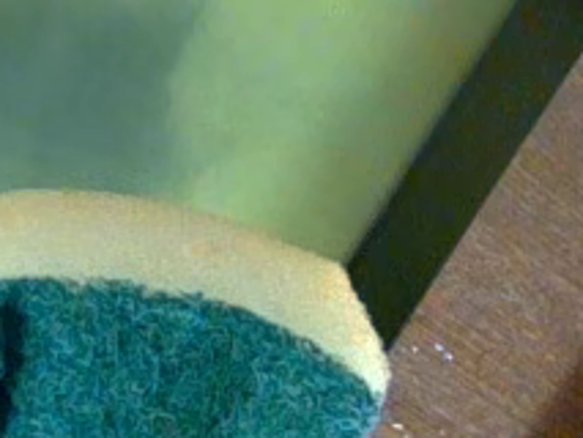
Input: How much farther than the spot at pixel (184, 288) is the spot at pixel (12, 151) from the camera?
Output: approx. 150 mm
Input: What distance separates the spot at pixel (121, 299) from the spot at pixel (184, 288)?
Output: approx. 6 mm
Input: For the spot at pixel (121, 299) and the spot at pixel (409, 12), whose distance to the camera is larger?
Output: the spot at pixel (409, 12)
